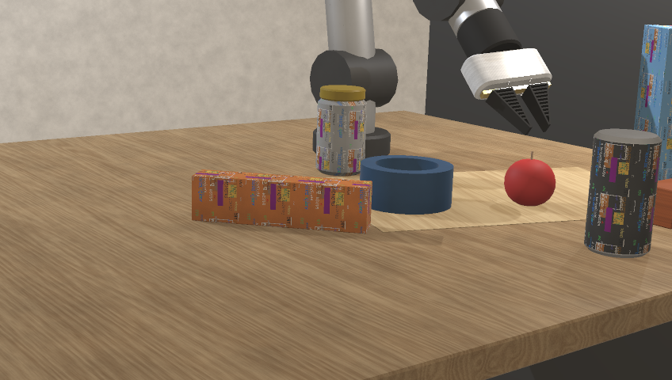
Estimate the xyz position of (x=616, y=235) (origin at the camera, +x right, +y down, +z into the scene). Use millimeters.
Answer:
(279, 45, 994)

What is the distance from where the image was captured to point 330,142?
1.325 metres

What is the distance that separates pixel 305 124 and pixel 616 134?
83.5 centimetres

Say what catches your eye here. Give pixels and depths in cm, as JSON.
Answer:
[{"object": "jar", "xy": [341, 130], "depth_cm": 131.8}, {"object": "can", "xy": [622, 192], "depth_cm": 98.3}, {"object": "box", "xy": [282, 201], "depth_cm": 106.5}]

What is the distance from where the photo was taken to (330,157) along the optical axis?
1.330 meters

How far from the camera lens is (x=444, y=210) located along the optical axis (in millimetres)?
1165

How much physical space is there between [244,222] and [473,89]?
1.225 feet

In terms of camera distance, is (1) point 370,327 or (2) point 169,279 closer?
(1) point 370,327

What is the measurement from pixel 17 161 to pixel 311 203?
51.5 centimetres

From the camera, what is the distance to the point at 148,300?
2.724ft

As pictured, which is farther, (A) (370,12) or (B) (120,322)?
(A) (370,12)

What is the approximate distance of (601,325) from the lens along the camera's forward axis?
2.765ft

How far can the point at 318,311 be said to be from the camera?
0.818 metres

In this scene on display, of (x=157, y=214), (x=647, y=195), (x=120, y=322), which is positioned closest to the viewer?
(x=120, y=322)

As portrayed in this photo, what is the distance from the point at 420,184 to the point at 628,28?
0.657 metres

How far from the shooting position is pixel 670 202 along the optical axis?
111.3 cm

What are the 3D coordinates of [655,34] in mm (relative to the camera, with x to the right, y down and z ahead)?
(403, -196, 1256)

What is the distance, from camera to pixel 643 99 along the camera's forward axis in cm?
129.0
